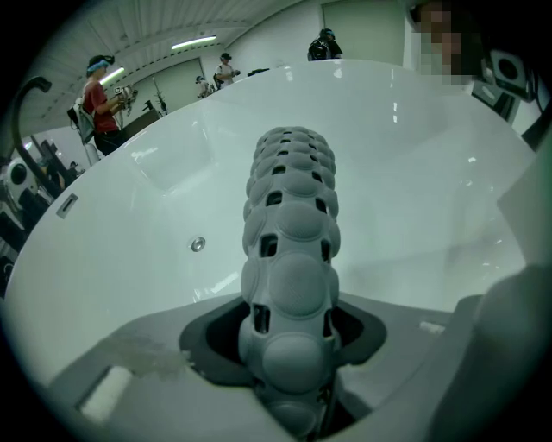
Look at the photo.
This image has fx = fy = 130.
How far does the camera sit from the spot at pixel 167,209? Answer in centimeters. Format: JSON
=> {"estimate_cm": 58.1}
is the spot at pixel 182,282 more distant from the lens than the spot at pixel 209,162
Format: JSON
=> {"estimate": false}
Depth reading at the spot at pixel 168,139? Answer in centimeters. Format: JSON
=> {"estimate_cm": 56.0}
